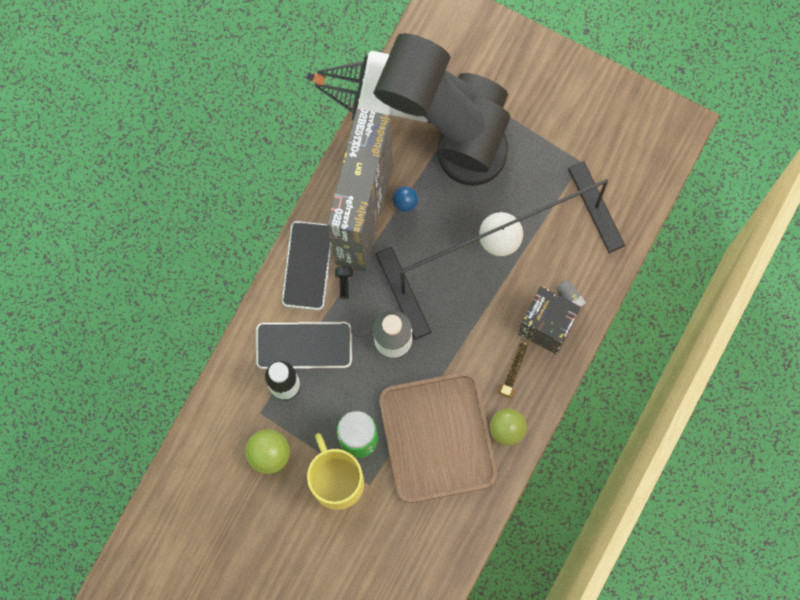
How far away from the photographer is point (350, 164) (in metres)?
2.92

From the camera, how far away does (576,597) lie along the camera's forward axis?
9.511 feet

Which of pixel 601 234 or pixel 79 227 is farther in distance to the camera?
pixel 79 227

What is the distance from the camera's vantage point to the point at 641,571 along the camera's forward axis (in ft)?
12.74

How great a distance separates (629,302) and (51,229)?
1.23 metres

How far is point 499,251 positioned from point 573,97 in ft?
1.18

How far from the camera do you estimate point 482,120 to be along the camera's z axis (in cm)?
306.5

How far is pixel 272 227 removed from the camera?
4.03 m

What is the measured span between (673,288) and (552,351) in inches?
35.85

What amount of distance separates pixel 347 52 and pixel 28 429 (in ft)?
3.43

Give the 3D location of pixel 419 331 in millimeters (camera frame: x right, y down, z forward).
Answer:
(32, 52, 3154)

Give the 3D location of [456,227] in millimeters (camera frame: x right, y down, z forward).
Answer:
(95, -122, 3200)

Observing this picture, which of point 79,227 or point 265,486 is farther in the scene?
point 79,227

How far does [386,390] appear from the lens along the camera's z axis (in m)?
3.13

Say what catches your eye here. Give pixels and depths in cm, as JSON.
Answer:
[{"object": "battery", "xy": [570, 293], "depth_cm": 315.0}, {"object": "bolt", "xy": [513, 372], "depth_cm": 313.2}]

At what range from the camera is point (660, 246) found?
4011 mm

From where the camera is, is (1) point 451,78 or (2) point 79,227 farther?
(2) point 79,227

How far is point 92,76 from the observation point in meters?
4.09
